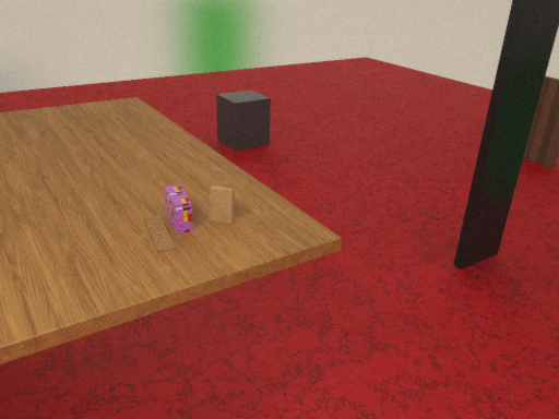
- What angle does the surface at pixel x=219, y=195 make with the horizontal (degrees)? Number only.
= 89
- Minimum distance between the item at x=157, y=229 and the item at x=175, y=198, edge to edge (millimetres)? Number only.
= 15
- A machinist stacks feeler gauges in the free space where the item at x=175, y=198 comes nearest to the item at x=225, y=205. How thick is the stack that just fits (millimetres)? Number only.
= 44
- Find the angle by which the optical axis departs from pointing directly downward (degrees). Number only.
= 63
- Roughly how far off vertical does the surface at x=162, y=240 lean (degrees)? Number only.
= 89
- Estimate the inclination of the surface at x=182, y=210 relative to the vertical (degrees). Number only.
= 1
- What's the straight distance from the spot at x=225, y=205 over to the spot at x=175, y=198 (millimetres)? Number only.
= 96
